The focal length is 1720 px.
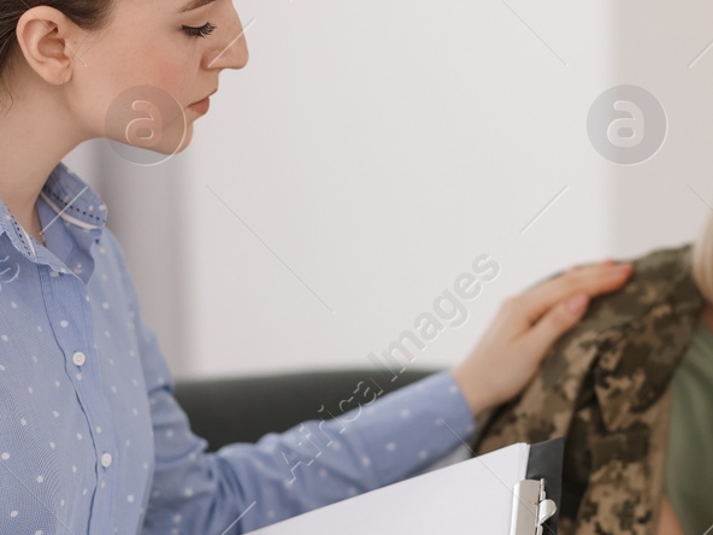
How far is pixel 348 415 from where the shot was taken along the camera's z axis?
170 centimetres

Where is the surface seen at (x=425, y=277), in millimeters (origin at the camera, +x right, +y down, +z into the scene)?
(133, 20, 3315)

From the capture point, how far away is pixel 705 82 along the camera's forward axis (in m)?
3.24

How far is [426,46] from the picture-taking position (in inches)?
130

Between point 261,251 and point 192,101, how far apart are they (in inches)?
91.0

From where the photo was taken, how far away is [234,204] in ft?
11.7

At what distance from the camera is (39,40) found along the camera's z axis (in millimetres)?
1184

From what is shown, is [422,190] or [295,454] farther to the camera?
[422,190]

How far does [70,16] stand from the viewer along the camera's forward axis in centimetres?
119

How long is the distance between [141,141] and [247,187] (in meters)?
2.33

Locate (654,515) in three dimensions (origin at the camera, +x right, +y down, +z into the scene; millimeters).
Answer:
(264, 219, 1511)

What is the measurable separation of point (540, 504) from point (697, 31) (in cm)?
221

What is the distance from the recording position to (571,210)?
3.12 m

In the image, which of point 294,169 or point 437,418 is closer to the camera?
point 437,418

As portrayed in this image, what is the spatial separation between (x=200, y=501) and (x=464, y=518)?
0.38 meters

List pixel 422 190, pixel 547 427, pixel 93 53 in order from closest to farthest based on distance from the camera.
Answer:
pixel 93 53, pixel 547 427, pixel 422 190

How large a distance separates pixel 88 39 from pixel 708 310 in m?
0.73

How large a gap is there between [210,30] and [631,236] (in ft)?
6.46

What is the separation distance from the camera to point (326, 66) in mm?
3440

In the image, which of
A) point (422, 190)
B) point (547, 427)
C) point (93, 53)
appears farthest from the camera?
point (422, 190)

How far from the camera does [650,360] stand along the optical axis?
158 centimetres

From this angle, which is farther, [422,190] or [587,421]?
[422,190]

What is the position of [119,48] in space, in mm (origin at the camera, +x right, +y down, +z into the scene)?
(-162, -149, 1195)
